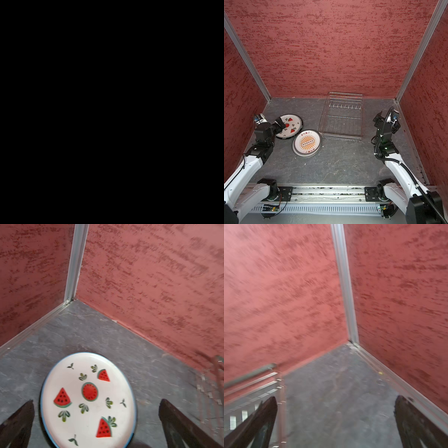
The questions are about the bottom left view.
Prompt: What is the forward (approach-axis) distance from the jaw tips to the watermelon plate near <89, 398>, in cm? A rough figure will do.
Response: 13

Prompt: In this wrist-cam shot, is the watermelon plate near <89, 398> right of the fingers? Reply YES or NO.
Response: NO

